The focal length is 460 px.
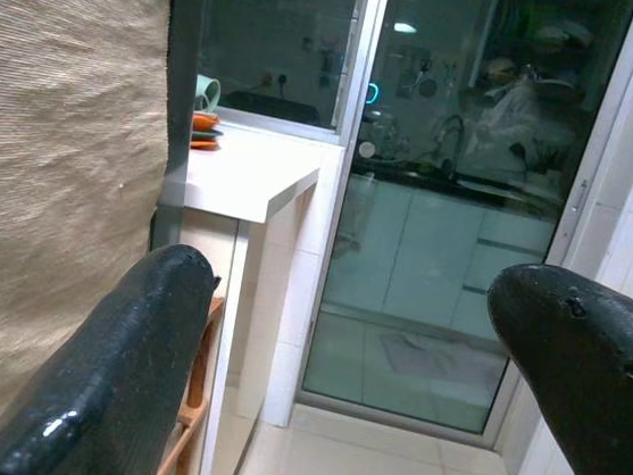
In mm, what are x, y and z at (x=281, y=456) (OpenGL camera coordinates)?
(-84, -523, -1105)

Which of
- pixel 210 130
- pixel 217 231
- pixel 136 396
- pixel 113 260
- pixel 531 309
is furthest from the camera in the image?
pixel 210 130

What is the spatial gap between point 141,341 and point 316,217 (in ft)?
3.318

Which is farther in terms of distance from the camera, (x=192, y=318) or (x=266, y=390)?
(x=266, y=390)

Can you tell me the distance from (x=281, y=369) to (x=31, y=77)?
0.997 metres

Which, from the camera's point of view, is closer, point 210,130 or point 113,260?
point 113,260

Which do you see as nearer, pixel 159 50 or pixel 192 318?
pixel 192 318

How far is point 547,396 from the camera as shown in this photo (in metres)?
0.083

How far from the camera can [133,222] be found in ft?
1.254

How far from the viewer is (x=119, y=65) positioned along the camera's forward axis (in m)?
0.322

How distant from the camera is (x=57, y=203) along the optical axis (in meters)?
0.287

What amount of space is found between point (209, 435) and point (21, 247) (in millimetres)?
559

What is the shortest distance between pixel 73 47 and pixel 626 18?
3.642 feet

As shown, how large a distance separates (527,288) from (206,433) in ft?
2.410

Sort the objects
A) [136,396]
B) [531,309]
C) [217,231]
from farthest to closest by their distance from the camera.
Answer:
[217,231], [531,309], [136,396]

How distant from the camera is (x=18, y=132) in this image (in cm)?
24.7

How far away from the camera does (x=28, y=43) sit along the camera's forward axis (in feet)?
0.795

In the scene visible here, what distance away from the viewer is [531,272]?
3.57 inches

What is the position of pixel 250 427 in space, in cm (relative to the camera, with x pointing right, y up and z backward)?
(-15.0, -43.3, -105.2)

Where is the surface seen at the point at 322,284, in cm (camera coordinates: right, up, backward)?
(1.3, -12.0, -116.1)

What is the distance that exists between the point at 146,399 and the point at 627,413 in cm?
6.8

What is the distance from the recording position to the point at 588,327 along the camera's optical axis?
7.2cm

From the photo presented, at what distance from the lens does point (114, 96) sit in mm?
320
